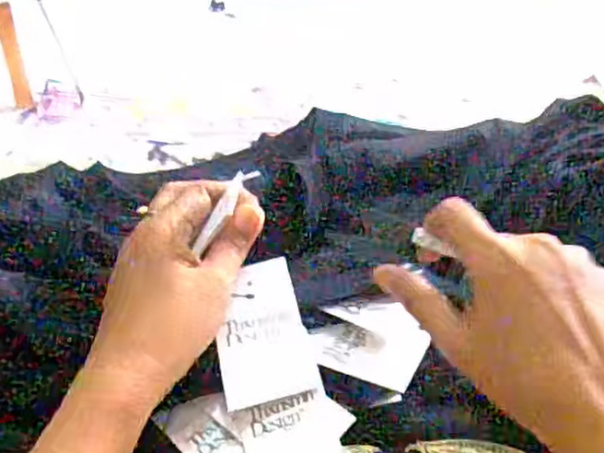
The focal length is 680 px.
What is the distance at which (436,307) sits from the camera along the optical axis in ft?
1.055

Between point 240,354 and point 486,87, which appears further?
point 486,87

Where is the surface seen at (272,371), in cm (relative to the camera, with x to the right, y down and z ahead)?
(-1.5, 7.3, 34.6)

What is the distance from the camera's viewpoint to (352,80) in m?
1.426

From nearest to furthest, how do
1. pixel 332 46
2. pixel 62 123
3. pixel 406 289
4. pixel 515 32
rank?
1. pixel 406 289
2. pixel 62 123
3. pixel 332 46
4. pixel 515 32

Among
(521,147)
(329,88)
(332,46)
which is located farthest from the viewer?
(332,46)

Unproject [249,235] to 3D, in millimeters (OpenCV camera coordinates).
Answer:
(-28, 5, 369)

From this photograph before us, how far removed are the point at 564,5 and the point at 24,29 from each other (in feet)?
4.906

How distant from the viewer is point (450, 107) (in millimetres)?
1508

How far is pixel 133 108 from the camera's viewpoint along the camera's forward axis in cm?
136.6

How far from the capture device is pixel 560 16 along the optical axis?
6.434 ft

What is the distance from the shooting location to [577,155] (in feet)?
1.472

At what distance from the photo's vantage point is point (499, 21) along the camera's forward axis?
1.997 meters

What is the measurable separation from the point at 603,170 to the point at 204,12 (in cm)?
145.0

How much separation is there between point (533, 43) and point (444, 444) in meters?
1.800

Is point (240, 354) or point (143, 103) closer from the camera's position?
point (240, 354)

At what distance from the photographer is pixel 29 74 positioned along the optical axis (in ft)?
4.273

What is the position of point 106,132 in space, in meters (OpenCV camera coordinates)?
(-0.355, -0.173, 1.280)

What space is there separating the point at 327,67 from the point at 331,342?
1.195 metres

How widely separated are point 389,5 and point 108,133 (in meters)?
1.116

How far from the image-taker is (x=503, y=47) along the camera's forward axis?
193.7 cm

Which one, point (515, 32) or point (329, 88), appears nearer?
point (329, 88)

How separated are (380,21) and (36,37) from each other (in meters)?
1.024
